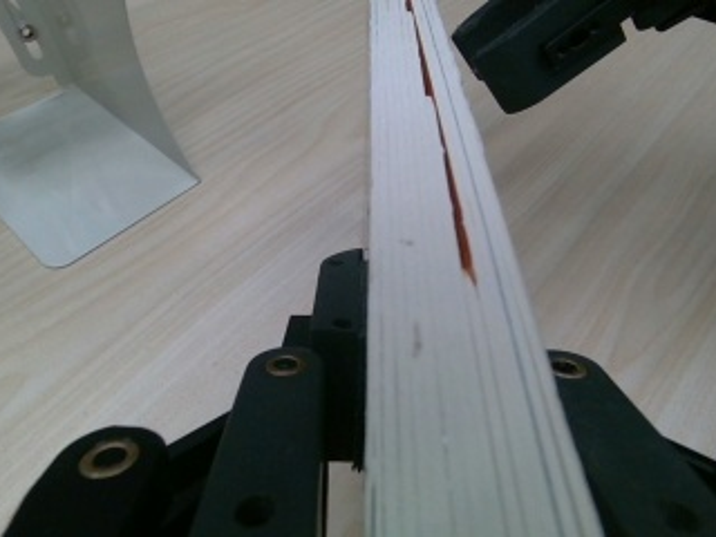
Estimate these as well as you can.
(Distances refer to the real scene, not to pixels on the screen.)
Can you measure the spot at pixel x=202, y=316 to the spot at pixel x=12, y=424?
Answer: That's roughly 0.078 m.
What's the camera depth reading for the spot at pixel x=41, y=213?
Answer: 0.244 m from the camera.
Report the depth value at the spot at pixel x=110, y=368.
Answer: Roughly 0.194 m.
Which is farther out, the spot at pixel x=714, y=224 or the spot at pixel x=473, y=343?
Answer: It would be the spot at pixel x=714, y=224.
